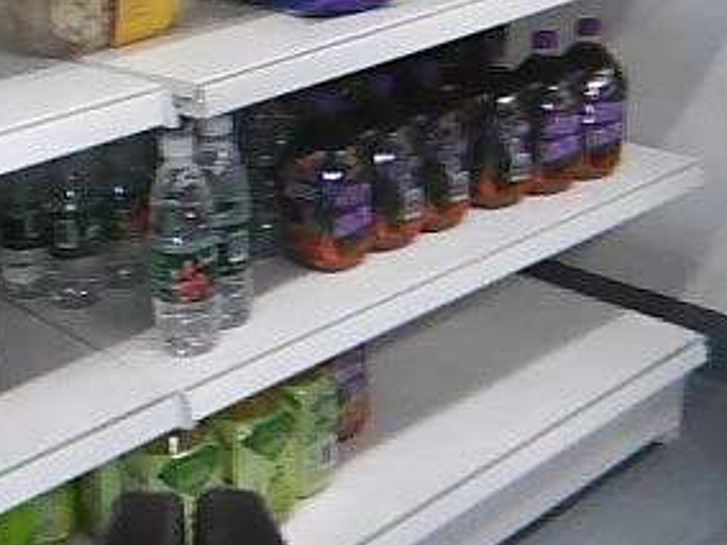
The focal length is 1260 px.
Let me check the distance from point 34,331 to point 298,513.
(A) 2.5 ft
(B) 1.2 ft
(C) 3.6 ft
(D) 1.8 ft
B
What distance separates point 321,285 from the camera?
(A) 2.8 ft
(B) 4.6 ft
B
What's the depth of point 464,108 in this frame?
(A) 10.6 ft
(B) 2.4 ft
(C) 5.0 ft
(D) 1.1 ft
C
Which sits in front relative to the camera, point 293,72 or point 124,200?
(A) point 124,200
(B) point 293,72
B
